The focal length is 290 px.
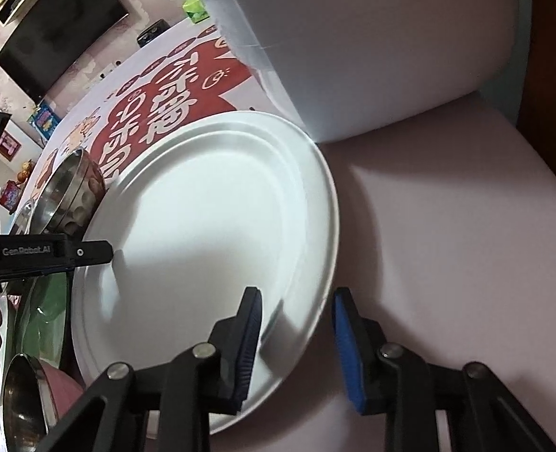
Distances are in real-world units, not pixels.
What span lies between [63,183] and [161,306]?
0.211 metres

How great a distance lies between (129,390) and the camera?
0.208 feet

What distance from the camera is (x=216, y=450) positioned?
4.49 inches

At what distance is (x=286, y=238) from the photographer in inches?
5.75

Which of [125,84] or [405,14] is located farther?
[125,84]

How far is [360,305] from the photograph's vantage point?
12.4cm

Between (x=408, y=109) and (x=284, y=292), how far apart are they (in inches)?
4.49

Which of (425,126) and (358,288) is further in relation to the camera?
(425,126)

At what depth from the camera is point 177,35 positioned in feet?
1.725

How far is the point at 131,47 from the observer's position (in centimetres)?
158.3

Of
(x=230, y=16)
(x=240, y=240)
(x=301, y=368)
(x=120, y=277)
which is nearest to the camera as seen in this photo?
(x=230, y=16)

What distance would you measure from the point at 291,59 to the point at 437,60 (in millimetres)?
72

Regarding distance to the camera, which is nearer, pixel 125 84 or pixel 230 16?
pixel 230 16

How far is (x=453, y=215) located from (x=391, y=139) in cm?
6.2

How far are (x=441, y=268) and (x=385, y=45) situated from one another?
0.102m

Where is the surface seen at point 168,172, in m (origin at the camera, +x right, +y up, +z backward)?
(-0.092, 0.044, -0.228)

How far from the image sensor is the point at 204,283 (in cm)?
16.1

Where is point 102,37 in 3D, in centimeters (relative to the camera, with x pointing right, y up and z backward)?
(-126.9, 130.6, -144.3)

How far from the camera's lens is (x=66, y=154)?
1.529 feet

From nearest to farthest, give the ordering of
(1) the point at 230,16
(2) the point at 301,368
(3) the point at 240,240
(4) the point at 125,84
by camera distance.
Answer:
(1) the point at 230,16 < (2) the point at 301,368 < (3) the point at 240,240 < (4) the point at 125,84

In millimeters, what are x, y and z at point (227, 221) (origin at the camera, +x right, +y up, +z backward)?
(-30, 2, -175)

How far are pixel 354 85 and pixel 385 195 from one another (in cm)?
5.9

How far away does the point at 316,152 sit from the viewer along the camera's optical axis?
0.152 meters
